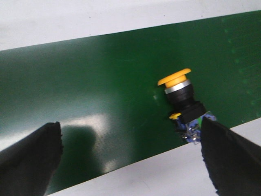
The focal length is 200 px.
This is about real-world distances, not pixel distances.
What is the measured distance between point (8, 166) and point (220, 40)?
0.878ft

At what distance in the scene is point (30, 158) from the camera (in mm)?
74

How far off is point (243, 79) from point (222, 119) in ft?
0.194

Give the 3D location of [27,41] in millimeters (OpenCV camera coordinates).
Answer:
(-125, -57, 245)

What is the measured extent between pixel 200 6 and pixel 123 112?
20.0 cm

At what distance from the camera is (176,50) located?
0.249 m

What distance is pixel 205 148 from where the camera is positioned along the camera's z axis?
0.321 feet

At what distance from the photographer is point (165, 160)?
0.254 meters

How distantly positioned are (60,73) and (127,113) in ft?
0.285

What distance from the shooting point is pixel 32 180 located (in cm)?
7.5

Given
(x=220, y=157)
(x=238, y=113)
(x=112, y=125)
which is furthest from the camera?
(x=238, y=113)

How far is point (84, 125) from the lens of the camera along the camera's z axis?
21.5 centimetres

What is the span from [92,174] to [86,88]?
0.297 feet

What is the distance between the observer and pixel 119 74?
0.235m

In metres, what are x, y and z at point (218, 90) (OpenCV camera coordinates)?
(0.108, 0.002, 0.248)

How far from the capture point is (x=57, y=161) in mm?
95

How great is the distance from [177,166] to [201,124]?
177mm

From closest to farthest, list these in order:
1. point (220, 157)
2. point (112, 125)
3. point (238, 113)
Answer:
point (220, 157), point (112, 125), point (238, 113)

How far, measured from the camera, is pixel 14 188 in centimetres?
6.6

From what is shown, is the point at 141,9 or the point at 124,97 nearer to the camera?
the point at 124,97

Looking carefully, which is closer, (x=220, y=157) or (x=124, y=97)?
(x=220, y=157)

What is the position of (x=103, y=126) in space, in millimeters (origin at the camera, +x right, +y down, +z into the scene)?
(-30, 41, 219)

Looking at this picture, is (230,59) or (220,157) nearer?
(220,157)
